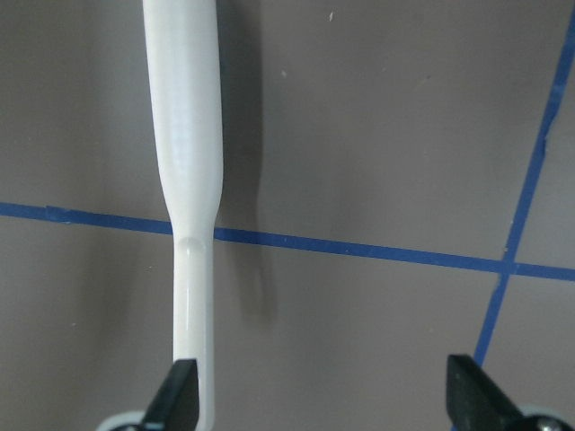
Compute the depth of the spot at (130, 259) in camera coordinates. -> Depth: 31 cm.
Quick check: how far is the spot at (295, 21) from the spot at (460, 312)? -> It comes to 25 cm.
Please determine whether the spot at (295, 21) is closer to the camera than the spot at (243, 279). Return a boolean. -> true
Which one's nearer, the spot at (39, 64) or the spot at (460, 312)? -> Should be the spot at (39, 64).
Find the distance between the spot at (329, 144) and the camera. -> Roughly 29 cm from the viewpoint.
